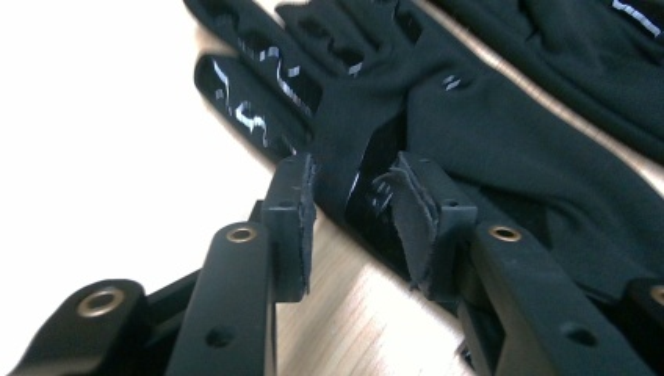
I'm trying to figure out if pixel (x=476, y=173) or pixel (x=437, y=55) is closer to the camera. Which?
pixel (x=476, y=173)
How far into the scene is pixel (x=479, y=96), counting from the camera, in cm? Just the number.
14.9
Find the distance between pixel (x=144, y=274) and the camera. [cm] Just the number.
10.8
What's the spatial distance between pixel (x=229, y=130) and pixel (x=479, y=96), in cm? Just the number.
10.8
camera to pixel (x=229, y=130) distance pls
[cm] Just the number.
12.2
In this image, is pixel (x=414, y=314) over 5 cm away from the camera? Answer yes or no.
yes
